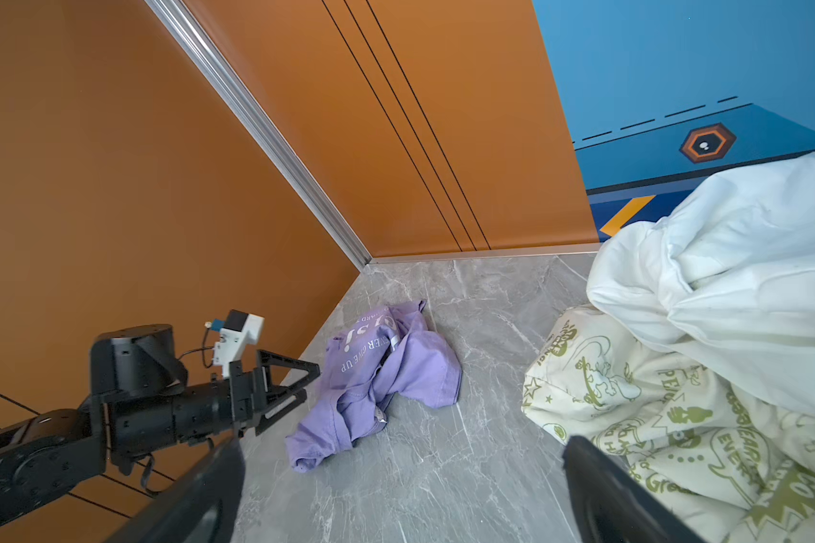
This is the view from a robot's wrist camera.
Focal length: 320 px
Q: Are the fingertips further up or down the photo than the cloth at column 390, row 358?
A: Down.
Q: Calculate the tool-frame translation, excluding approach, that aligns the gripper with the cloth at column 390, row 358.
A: 0.017 m left, 0.251 m down.
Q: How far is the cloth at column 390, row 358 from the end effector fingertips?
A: 0.411 m.
